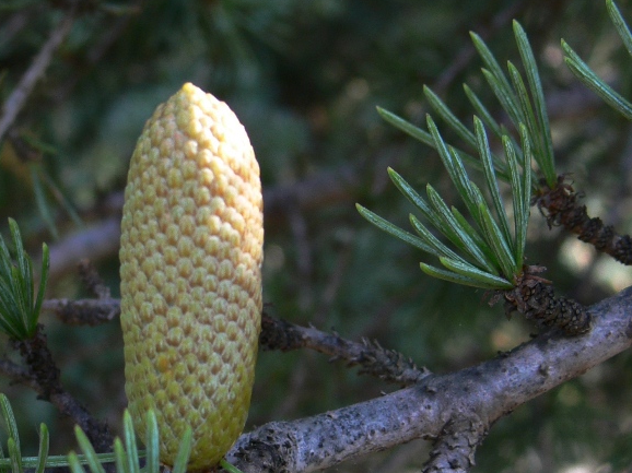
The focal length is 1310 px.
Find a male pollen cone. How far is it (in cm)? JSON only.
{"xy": [192, 276], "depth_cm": 13.1}
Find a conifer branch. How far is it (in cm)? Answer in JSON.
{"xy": [28, 83], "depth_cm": 18.3}
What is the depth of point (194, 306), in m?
0.131
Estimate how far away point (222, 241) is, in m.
0.132
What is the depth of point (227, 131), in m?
0.134
